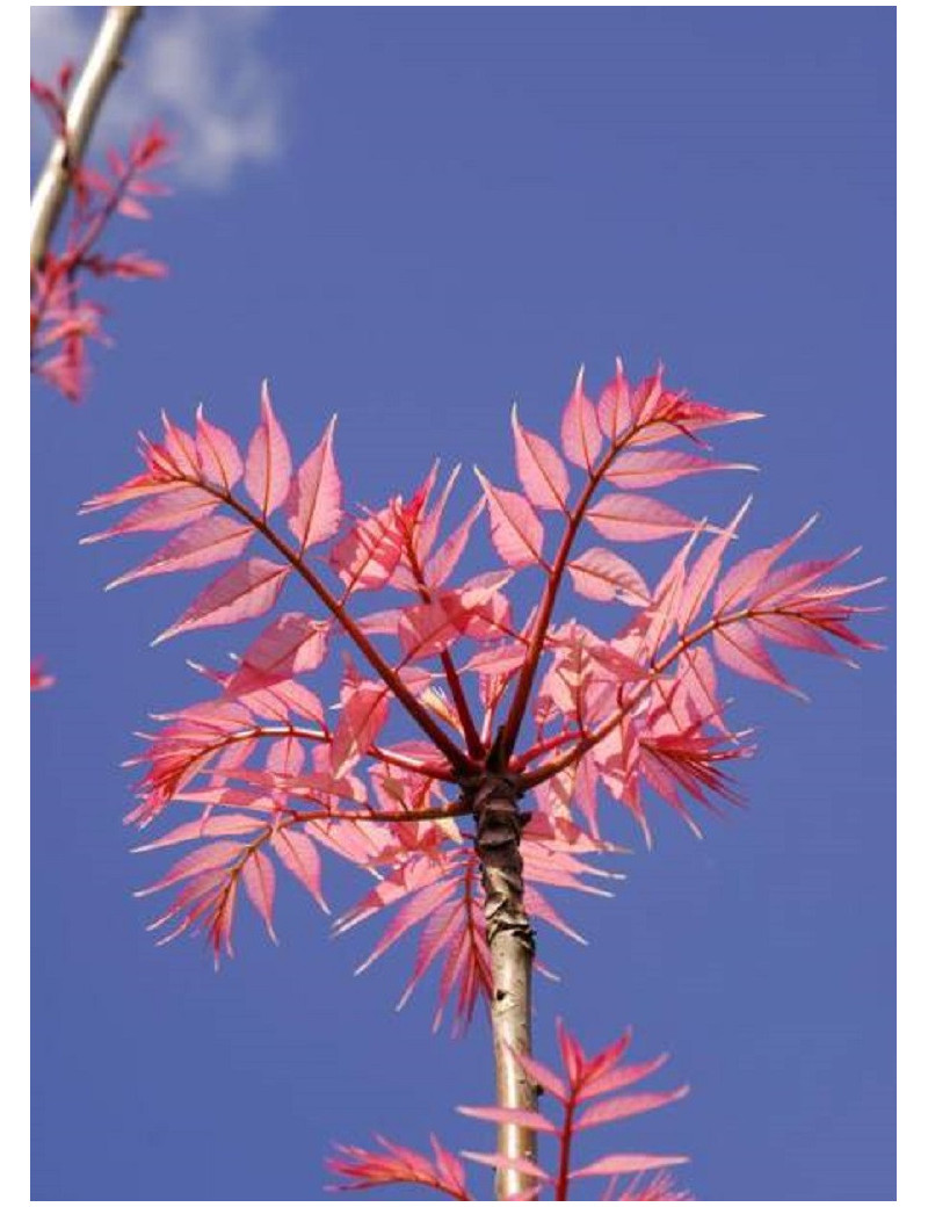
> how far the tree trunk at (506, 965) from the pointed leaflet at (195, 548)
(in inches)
9.4
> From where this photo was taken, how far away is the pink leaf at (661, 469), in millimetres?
1108
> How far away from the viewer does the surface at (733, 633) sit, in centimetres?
111.6
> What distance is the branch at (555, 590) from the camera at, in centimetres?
110.6
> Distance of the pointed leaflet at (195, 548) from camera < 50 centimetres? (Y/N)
N
